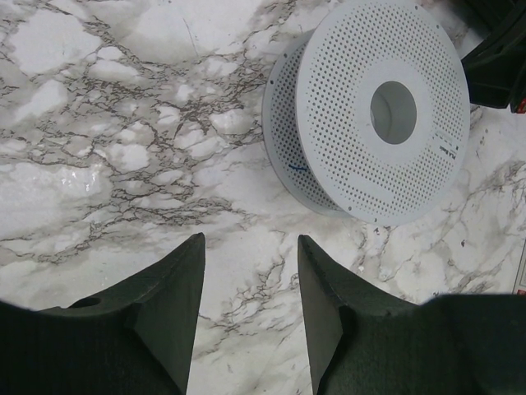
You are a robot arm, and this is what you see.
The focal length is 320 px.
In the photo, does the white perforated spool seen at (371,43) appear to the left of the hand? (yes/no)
no
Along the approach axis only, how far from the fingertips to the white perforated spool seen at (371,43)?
Looks like 18.9 cm.
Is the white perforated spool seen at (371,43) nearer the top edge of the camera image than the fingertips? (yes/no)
Yes.
